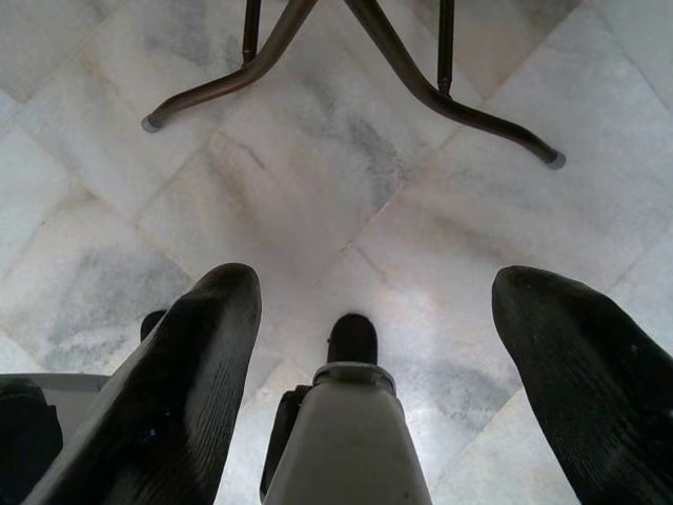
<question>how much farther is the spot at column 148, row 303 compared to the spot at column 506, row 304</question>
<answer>542 millimeters.</answer>
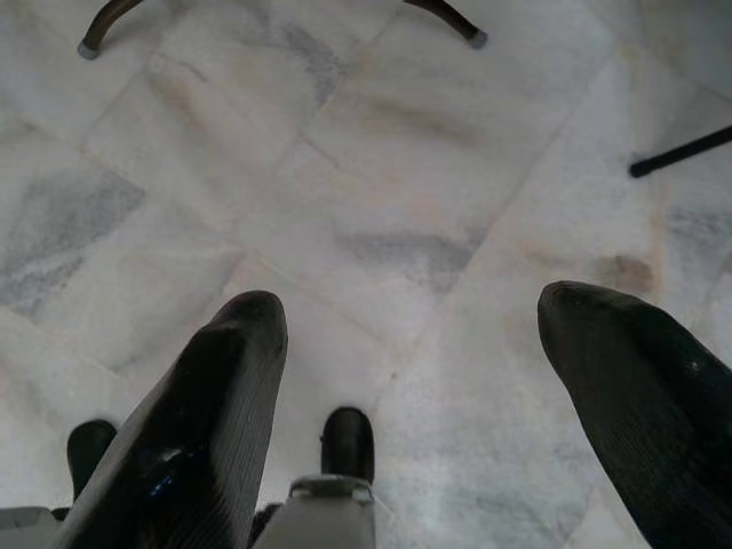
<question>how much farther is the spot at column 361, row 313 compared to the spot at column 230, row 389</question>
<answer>601 millimeters.</answer>
